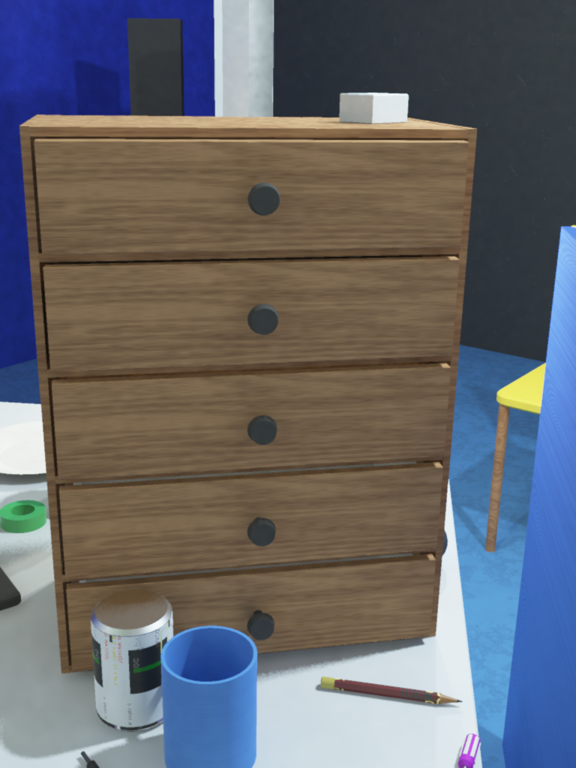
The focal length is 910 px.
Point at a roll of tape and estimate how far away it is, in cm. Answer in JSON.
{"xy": [22, 516], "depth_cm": 119.3}
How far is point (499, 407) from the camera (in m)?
2.371
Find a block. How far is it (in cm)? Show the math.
Pixel: (373, 108)
Opposite edges: (340, 108), (407, 108)
Size in pixels = 407 - 340 = 67 px
Physical size ≈ 6.8 cm
Depth = focal length × physical size / size in pixels = 910 × 6.8 / 67 = 92.4 cm
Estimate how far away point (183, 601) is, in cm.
90.0
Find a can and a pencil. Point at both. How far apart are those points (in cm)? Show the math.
Can: pixel (130, 658), depth ≈ 80.5 cm
Pencil: pixel (386, 691), depth ≈ 88.4 cm
Difference across the image ≈ 24.3 cm
Depth difference = 88.4 - 80.5 = 7.9 cm
Distance = √(difference across the image² + depth difference²) = √(24.3² + 7.9²) = 25.6 cm
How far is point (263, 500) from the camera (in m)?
0.880
